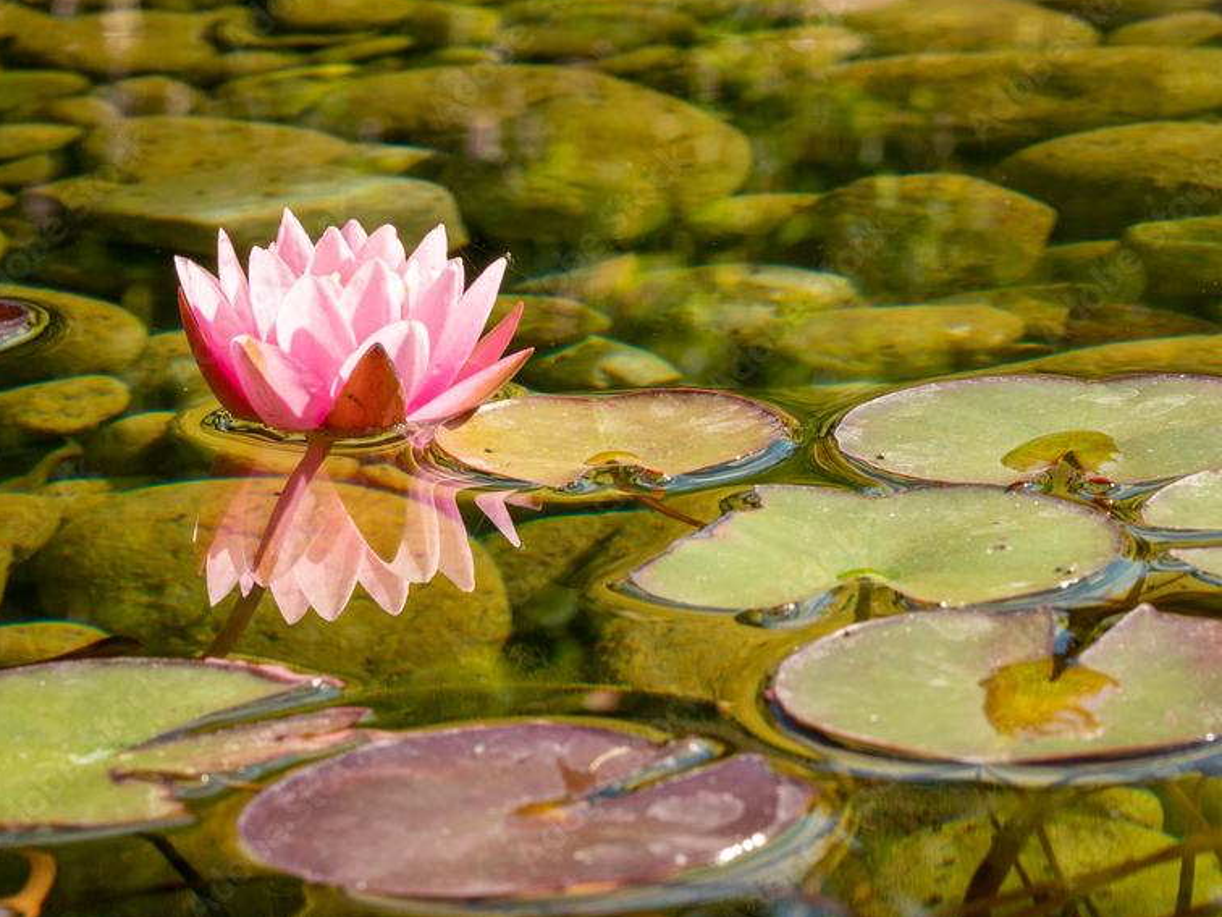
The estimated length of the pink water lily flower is 120 mm.
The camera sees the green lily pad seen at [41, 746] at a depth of 662 mm.
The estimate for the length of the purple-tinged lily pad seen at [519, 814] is 154 mm.
